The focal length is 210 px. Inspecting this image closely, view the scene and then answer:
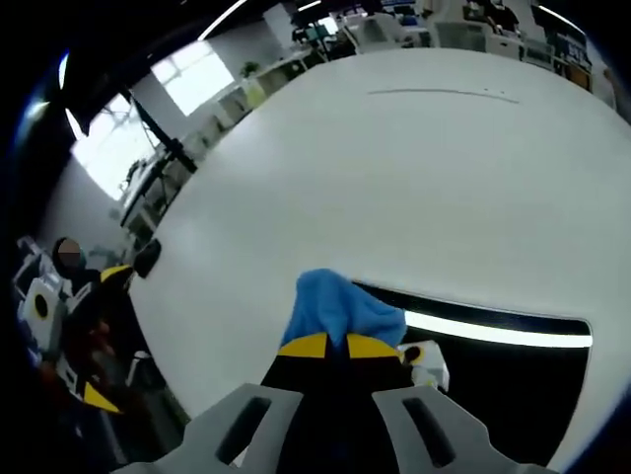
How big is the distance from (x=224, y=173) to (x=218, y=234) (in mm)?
179

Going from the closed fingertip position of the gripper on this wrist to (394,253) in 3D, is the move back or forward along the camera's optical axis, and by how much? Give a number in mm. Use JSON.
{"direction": "forward", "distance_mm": 23}

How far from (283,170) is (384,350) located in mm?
256

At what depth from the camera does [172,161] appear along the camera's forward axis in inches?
25.54

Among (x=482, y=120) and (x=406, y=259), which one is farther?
(x=482, y=120)

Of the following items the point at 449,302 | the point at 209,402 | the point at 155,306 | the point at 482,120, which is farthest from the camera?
the point at 155,306

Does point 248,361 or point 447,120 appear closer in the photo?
point 248,361

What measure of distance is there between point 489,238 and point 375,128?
20.6 centimetres

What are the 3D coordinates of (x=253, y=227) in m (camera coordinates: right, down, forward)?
(-0.085, -0.017, 0.231)

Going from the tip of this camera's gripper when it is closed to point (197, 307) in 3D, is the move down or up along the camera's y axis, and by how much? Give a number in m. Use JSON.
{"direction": "down", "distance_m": 0.022}

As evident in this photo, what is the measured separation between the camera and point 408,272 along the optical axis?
13.9 cm

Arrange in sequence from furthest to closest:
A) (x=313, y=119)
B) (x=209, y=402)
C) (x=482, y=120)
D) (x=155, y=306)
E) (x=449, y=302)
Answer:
(x=313, y=119) → (x=155, y=306) → (x=482, y=120) → (x=209, y=402) → (x=449, y=302)

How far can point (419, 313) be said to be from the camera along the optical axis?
119 millimetres

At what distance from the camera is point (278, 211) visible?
22.8cm

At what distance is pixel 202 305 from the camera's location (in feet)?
0.660

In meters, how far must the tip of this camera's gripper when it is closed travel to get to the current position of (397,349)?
0.038

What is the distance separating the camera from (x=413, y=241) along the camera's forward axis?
0.492ft

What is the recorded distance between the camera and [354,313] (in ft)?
0.354

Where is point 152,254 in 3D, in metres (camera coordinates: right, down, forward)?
(-0.363, 0.026, 0.319)

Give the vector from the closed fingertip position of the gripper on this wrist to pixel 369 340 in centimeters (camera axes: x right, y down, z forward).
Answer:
(1.0, -0.6, -3.3)

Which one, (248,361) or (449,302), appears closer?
(449,302)

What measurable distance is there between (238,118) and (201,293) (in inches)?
172.51

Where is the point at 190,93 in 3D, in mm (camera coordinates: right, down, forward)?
(-2760, -3005, 2714)

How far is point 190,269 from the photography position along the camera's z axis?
9.73 inches

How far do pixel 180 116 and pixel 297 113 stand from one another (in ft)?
14.216

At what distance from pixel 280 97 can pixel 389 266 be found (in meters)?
0.694

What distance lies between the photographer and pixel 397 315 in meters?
0.105
